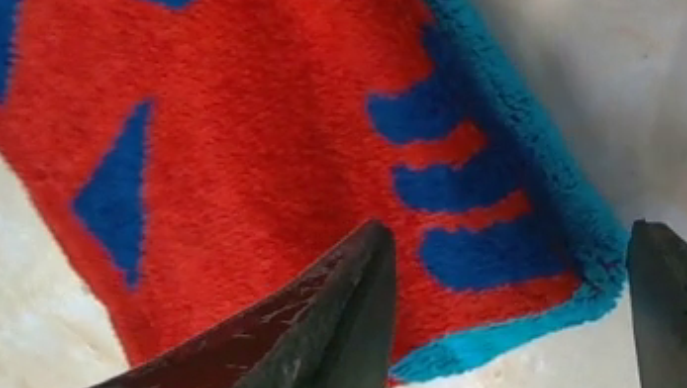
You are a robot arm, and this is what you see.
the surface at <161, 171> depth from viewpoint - 7.7 inches
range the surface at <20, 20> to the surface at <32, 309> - 4.3 inches
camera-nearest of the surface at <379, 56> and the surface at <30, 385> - the surface at <379, 56>
